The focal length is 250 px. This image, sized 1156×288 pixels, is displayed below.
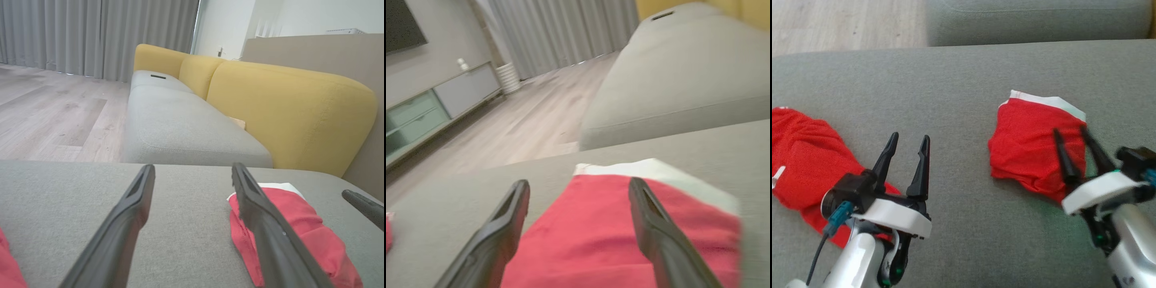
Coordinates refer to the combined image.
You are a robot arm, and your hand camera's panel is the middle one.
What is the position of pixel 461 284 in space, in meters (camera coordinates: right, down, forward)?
(-0.030, 0.036, 0.059)

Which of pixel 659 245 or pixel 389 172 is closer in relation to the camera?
pixel 659 245

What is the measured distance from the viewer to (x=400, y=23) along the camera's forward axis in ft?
7.812

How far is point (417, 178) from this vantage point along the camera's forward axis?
1.767m

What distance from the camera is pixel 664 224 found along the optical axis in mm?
80

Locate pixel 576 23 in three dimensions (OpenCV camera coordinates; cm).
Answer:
(-2.9, -168.1, 361.1)

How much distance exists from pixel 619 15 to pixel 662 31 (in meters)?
2.498

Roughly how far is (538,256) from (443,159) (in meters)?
2.042

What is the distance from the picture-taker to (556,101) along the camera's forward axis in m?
2.279

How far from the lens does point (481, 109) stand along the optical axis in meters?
3.227

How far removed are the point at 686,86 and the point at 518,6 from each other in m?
3.814

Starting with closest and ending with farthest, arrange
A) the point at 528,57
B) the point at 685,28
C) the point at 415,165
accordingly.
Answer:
the point at 685,28
the point at 415,165
the point at 528,57

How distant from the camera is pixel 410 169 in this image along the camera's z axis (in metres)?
2.012

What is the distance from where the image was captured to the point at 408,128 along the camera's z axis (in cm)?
202.0

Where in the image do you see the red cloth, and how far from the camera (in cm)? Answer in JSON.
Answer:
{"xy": [579, 251], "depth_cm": 16.4}

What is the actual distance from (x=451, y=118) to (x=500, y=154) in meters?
1.113

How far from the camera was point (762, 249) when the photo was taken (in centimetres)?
16.7
